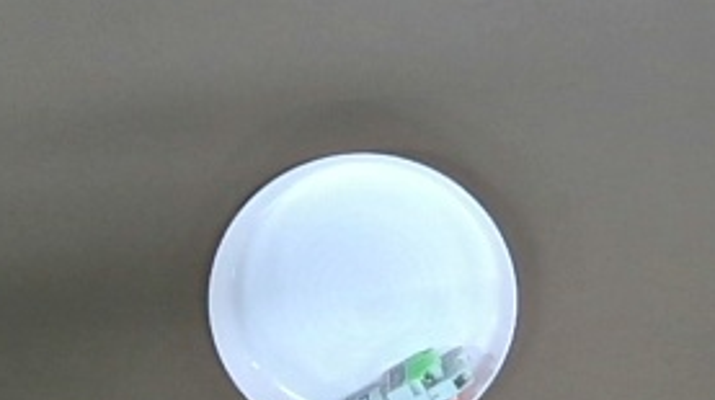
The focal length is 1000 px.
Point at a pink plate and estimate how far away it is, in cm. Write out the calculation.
Pixel: (334, 259)
Endpoints: (207, 300), (517, 300)
Apparent size = 517 - 207 = 310 px
Physical size ~ 18.6 cm
Distance from the camera = focal length * physical size / apparent size = 1000 * 18.6 / 310 = 60.0 cm
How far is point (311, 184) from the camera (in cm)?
59.5
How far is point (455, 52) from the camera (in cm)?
59.4
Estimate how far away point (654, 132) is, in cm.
60.8
